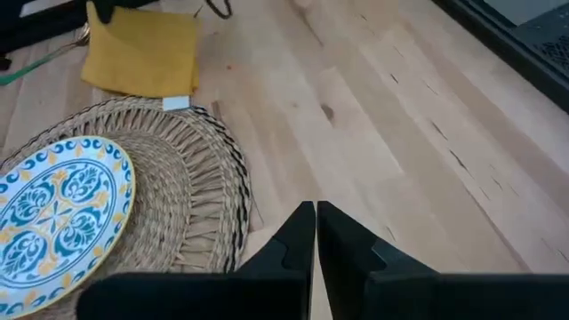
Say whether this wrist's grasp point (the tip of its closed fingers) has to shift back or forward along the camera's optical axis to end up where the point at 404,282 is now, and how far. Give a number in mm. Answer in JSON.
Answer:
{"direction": "back", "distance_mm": 66}

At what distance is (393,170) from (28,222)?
410mm

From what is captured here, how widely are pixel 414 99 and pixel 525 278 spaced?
0.344 meters

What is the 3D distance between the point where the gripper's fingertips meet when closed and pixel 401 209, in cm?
19.9

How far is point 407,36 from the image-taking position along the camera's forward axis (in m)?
0.400

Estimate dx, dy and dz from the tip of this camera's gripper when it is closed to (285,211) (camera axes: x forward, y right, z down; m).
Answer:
(0.187, -0.011, 0.033)

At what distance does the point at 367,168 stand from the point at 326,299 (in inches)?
5.35

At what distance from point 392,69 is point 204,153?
0.262 metres

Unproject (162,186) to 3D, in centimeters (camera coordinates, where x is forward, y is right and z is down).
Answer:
(33.3, -14.4, 2.9)

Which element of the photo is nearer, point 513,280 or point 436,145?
point 513,280

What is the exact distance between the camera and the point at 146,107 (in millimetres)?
404

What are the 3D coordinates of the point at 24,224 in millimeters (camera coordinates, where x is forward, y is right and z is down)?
(323, -297, 72)

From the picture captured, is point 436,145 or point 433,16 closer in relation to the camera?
point 436,145

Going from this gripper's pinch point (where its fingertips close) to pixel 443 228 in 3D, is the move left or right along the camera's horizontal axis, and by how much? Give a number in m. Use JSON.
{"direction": "right", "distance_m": 0.134}

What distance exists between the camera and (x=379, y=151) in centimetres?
31.4

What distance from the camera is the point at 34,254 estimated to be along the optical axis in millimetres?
302

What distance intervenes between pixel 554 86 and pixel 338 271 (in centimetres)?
37.5

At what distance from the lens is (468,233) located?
0.257 meters

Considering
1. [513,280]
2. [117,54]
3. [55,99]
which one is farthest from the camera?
[55,99]

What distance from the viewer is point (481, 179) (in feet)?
0.920

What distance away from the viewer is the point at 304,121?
352 millimetres

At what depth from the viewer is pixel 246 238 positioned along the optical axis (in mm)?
286

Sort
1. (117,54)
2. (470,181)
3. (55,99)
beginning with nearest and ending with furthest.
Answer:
(470,181)
(117,54)
(55,99)

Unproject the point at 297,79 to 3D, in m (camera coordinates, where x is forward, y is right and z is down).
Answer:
(0.391, 0.015, -0.111)

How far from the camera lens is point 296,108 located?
36.4 centimetres

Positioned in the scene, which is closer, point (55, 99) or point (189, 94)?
point (189, 94)

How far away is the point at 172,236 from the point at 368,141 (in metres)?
0.235
